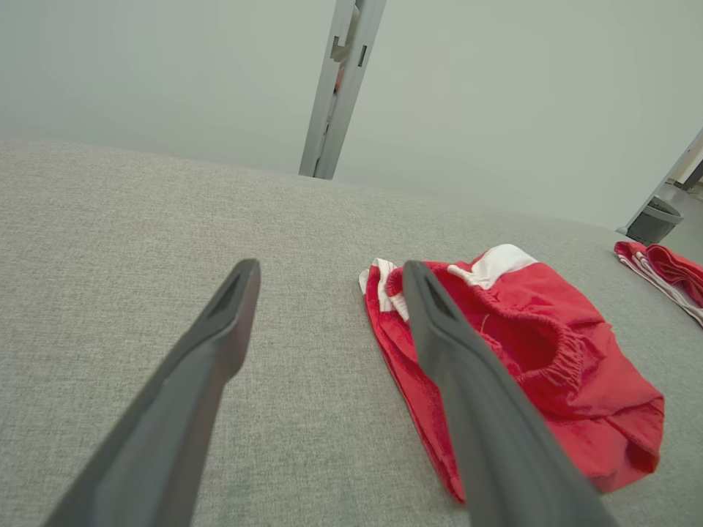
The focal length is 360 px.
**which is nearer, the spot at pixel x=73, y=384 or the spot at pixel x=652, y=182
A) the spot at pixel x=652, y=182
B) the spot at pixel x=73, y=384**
B

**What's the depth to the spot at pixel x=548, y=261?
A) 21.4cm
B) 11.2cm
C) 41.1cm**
C

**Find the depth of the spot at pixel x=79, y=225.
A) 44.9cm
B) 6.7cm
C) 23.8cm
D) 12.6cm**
C

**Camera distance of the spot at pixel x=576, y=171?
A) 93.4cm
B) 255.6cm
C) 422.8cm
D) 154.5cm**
A

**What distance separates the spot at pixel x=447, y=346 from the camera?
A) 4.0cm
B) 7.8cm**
B

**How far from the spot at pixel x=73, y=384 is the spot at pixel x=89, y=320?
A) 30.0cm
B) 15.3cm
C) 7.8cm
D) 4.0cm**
D

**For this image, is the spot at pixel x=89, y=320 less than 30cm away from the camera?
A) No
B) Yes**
B

